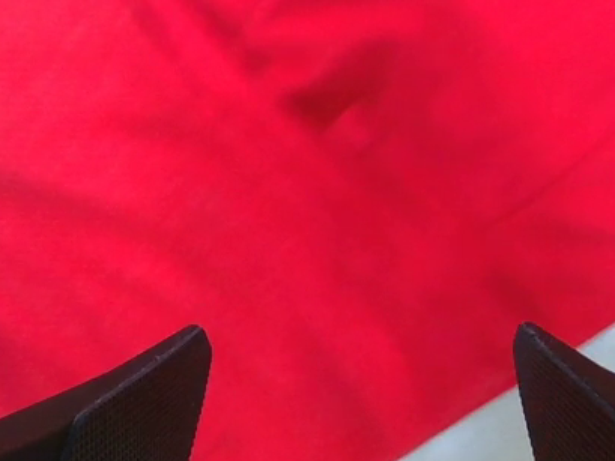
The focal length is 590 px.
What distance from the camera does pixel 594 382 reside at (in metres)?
0.096

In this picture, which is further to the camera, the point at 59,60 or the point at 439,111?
the point at 59,60

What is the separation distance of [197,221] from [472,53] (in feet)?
0.401

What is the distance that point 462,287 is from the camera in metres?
0.212

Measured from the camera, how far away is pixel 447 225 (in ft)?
0.689

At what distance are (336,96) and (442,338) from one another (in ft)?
0.320

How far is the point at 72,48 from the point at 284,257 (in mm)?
122

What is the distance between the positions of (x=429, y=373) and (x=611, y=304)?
7.3cm

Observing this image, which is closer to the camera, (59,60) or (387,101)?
(387,101)

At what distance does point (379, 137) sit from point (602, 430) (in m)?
0.142

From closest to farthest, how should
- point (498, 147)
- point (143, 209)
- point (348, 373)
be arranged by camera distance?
1. point (498, 147)
2. point (348, 373)
3. point (143, 209)

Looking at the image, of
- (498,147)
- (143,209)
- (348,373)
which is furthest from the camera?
(143,209)

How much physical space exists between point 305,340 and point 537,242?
0.314 ft

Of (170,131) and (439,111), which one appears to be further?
(170,131)

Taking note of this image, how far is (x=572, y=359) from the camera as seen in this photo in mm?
110

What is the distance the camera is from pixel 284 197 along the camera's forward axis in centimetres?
22.3

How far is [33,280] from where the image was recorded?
0.273m

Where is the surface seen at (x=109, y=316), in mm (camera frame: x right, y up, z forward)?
(-84, -37, 262)

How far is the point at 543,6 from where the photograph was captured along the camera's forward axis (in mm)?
196

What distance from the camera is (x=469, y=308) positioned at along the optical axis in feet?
0.697

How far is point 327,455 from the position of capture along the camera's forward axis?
0.238m

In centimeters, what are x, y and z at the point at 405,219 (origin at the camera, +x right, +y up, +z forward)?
(3.6, 0.4, 21.2)

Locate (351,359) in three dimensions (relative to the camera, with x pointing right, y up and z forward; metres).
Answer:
(0.017, -0.050, 0.227)
